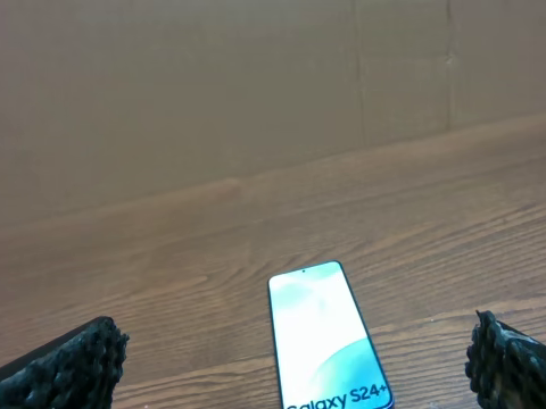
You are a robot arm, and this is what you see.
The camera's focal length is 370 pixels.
**Question:** The brown cardboard wall seen at (275,78) and the spot at pixel (97,47): distance? Tell me briefly.
**Answer:** 10.0 in or so.

**Question:** how far away is the phone seen at (322,339) from the camera in this shot
Tell me briefly.
**Answer:** Depth: 11.4 in.

**Question:** What's the depth of the brown cardboard wall seen at (275,78) in this frame? Answer in a sentence.
**Answer:** The brown cardboard wall seen at (275,78) sits about 22.2 in away.

**Question:** Now find how far the phone seen at (322,339) is from the spot at pixel (195,40). Tell me briefly.
**Answer:** roughly 17.6 in

**Question:** Distance from camera to the spot at pixel (381,310): does it exceed 30 in?
**Answer:** No

**Question:** Work out whether the spot at pixel (381,290) or the spot at pixel (97,47) is the more distant one. Answer in a sentence.
**Answer:** The spot at pixel (97,47) is further away.

**Question:** depth of the spot at pixel (201,284)
Answer in a sentence.
**Answer:** The spot at pixel (201,284) sits about 15.6 in away.

